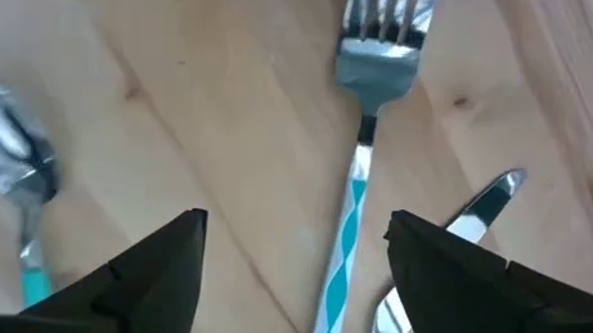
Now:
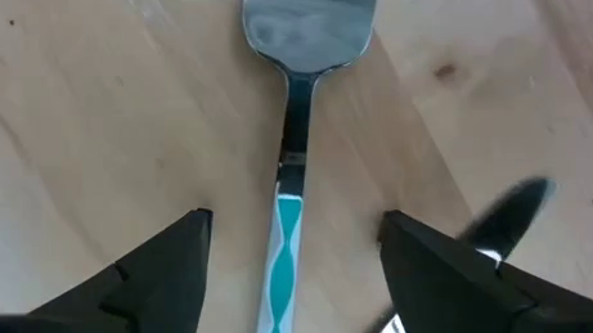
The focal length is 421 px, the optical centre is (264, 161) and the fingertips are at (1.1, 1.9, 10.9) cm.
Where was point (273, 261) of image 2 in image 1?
[342, 219]
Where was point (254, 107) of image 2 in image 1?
[338, 121]
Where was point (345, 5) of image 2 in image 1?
[401, 61]
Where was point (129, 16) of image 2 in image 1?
[260, 59]
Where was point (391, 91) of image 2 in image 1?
[426, 114]
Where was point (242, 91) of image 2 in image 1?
[331, 111]
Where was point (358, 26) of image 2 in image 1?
[407, 75]
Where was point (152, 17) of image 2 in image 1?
[275, 60]
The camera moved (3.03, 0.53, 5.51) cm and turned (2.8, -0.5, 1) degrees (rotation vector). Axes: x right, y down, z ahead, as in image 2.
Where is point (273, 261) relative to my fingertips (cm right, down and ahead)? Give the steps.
Match in image 1: (342, 219)
Lens distortion: small
With the camera's turn undone = (342, 219) rotated by (-2.8, 0.5, -1) degrees = (348, 239)
Disparity in x = 348 - 273 = 75 px
Pixels from centre = 348 - 264 = 84 px
Depth = (focal length * move right - pixels from centre * move ahead) / disparity = (421 * 3.03 - 84 * 5.51) / 75 = (1275.63 - 462.84) / 75 = 812.79 / 75 = 10.8 cm
Right of the camera = (x - centre x) * depth / focal length = (273 - 264) * 10.8 / 421 = 0.2 cm
Down from the camera = (y - centre y) * depth / focal length = (261 - 161) * 10.8 / 421 = 2.6 cm
From the fingertips = (right, down, depth) - fingertips = (0.2, 2.6, 10.8) - (1.1, 1.9, 10.9) = (-0.9, 0.7, -0.1) cm
Between the fingers? yes
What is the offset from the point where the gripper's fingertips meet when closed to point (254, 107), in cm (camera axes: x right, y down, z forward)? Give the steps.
Match in image 1: (338, 121)
Lens distortion: small
With the camera's turn undone = (338, 121) rotated by (-2.8, 0.5, -1) degrees = (341, 140)
Disparity in x = 341 - 254 = 87 px
Pixels from centre = 341 - 264 = 77 px
Depth = (focal length * move right - pixels from centre * move ahead) / disparity = (421 * 3.03 - 77 * 5.51) / 87 = (1275.63 - 424.27) / 87 = 851.36 / 87 = 9.8 cm
Right of the camera = (x - centre x) * depth / focal length = (254 - 264) * 9.8 / 421 = -0.2 cm
Down from the camera = (y - centre y) * depth / focal length = (107 - 161) * 9.8 / 421 = -1.3 cm
From the fingertips = (right, down, depth) - fingertips = (-0.2, -1.3, 9.8) - (1.1, 1.9, 10.9) = (-1.3, -3.2, -1.1) cm
Between the fingers? no
